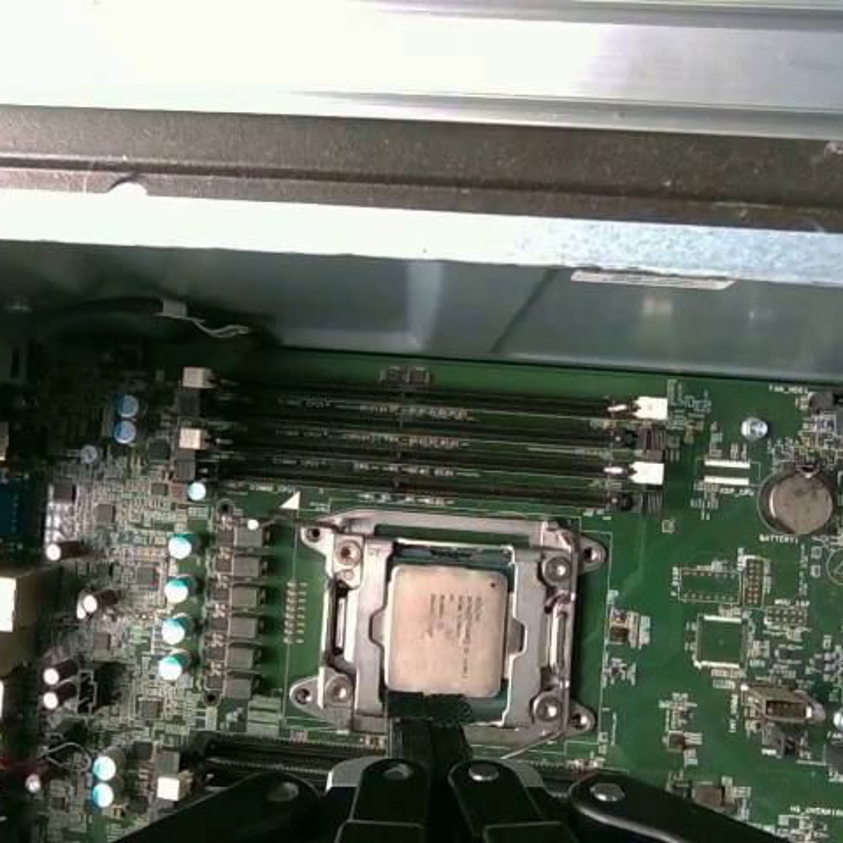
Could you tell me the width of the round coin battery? I'd estimate 0.9 inches.
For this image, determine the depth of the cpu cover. About 9.3 inches.
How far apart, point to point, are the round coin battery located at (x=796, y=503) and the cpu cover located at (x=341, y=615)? 6.1 inches or so.
